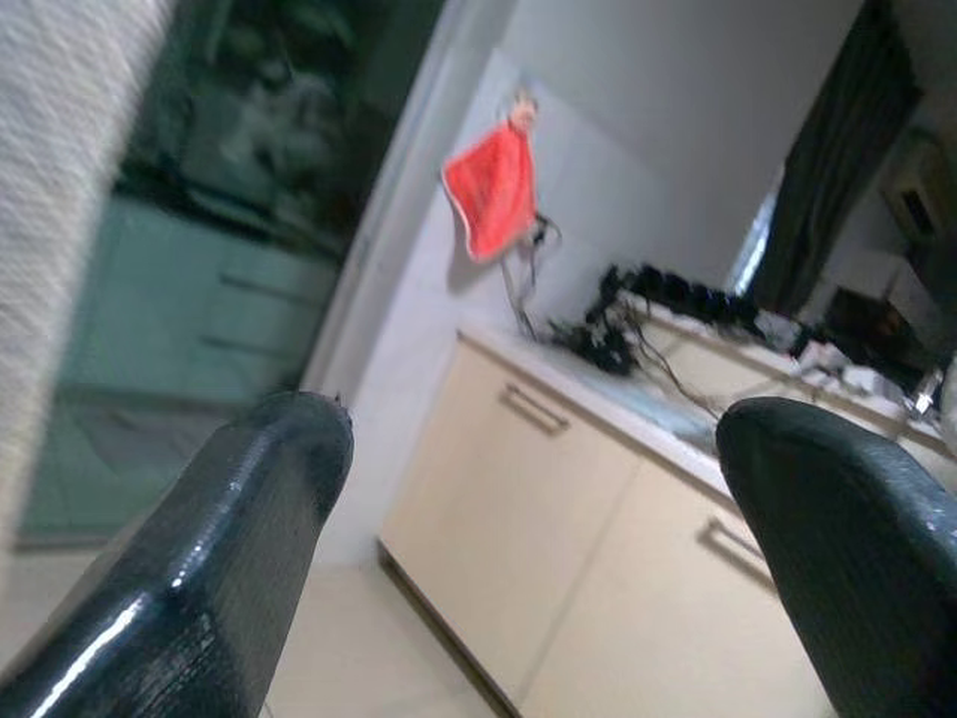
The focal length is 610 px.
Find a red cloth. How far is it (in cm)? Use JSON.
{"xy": [489, 183], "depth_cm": 119.2}
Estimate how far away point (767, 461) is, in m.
0.087
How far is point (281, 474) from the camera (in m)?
0.073
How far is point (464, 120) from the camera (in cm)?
115.5
